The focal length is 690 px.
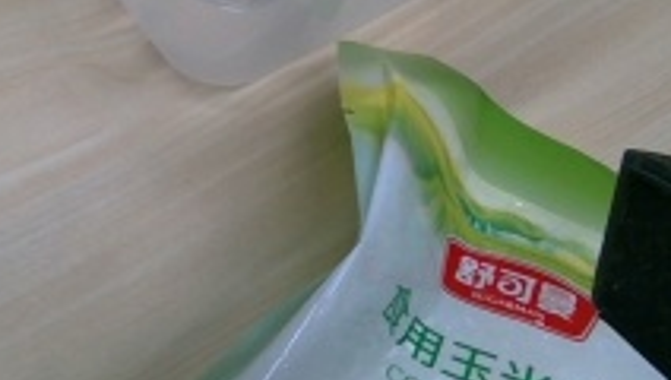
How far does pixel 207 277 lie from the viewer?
18.8cm

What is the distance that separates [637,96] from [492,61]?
0.056 metres

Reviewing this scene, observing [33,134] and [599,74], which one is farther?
[599,74]

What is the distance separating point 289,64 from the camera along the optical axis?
228 millimetres

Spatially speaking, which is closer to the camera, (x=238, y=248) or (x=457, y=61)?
(x=238, y=248)

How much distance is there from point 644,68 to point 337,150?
0.428ft

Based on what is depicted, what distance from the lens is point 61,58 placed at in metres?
0.202

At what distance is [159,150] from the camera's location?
19.9cm

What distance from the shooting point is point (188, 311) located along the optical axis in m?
0.182

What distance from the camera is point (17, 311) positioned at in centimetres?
16.7

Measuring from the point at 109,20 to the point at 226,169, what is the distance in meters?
0.065

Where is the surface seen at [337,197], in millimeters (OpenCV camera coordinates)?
(0, 2, 211)

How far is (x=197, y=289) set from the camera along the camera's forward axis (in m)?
0.185

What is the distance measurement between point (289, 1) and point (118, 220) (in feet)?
0.249

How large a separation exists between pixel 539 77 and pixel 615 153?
0.036 meters

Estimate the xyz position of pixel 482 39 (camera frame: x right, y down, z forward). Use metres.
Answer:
(0.052, -0.054, 0.258)

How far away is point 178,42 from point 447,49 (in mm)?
102

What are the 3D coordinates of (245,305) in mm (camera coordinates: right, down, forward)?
(-25, 32, 187)

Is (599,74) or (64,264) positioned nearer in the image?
(64,264)

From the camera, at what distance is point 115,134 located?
197 mm

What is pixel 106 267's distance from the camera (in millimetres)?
179
